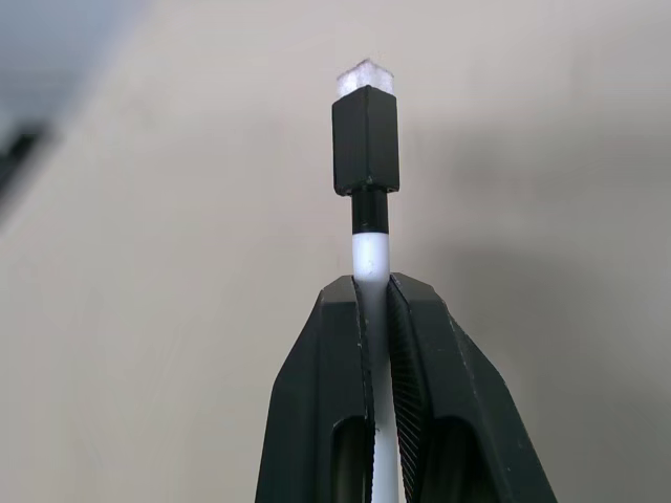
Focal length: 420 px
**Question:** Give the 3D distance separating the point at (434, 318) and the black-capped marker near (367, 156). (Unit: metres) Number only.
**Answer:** 0.039

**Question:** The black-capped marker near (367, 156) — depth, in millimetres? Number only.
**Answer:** 92

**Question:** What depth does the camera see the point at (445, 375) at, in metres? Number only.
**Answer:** 0.063

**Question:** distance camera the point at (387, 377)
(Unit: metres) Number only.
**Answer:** 0.088

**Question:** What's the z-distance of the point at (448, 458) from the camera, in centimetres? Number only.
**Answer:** 6.2

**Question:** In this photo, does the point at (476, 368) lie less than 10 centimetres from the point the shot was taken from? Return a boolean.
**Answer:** True

